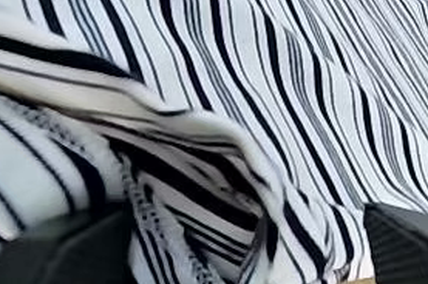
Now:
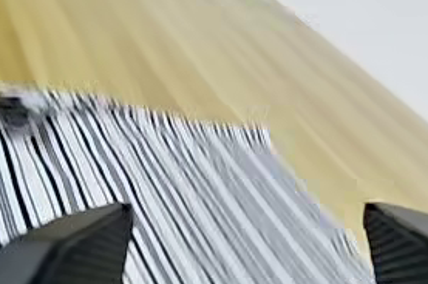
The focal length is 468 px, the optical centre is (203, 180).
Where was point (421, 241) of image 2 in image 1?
on the gripper
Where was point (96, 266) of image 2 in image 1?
on the gripper
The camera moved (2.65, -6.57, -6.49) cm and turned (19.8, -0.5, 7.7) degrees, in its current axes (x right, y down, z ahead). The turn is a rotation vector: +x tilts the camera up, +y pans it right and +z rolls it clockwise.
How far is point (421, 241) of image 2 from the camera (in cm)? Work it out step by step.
Match in image 1: it moves with the camera, so can't triangulate
Estimated depth ≈ 7.6 cm
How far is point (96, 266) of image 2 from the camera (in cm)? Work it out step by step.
Match in image 1: it moves with the camera, so can't triangulate
Estimated depth ≈ 8.4 cm
